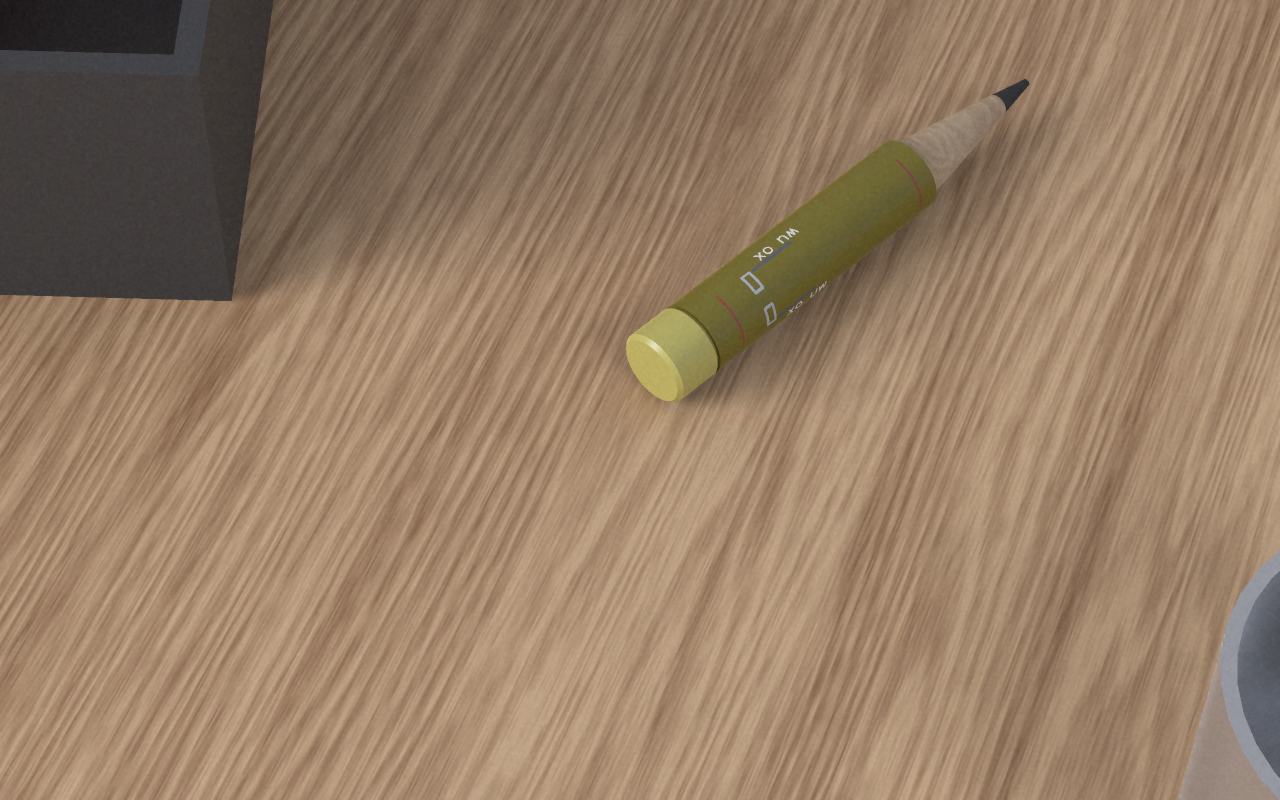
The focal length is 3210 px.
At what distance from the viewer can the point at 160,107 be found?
2.251 feet

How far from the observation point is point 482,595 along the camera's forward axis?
688 mm

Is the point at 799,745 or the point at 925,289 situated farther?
the point at 925,289

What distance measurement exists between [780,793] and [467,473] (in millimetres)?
105

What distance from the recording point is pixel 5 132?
0.694m

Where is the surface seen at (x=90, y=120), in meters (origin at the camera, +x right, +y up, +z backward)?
(-0.118, 0.060, -0.690)

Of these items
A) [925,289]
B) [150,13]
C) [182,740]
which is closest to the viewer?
[182,740]

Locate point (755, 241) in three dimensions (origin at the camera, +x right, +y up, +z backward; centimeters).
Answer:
(2.6, 3.6, -73.0)

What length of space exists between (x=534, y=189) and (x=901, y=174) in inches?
3.44

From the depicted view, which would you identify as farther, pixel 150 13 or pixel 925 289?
pixel 150 13

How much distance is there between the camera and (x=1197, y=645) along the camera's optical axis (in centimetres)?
68.2

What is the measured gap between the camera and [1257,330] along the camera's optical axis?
734 mm

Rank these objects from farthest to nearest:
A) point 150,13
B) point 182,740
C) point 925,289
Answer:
point 150,13
point 925,289
point 182,740

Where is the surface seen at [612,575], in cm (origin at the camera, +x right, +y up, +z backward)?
(-0.6, -3.8, -69.1)

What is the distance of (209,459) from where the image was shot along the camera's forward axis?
27.94 inches

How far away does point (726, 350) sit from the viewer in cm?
71.5

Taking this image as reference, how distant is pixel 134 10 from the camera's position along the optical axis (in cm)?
79.0

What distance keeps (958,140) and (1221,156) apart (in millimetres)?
66

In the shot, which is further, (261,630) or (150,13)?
(150,13)

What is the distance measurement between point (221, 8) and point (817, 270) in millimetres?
146

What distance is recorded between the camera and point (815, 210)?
2.400 feet

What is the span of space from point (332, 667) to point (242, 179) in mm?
133

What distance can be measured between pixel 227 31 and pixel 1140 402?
0.221 meters
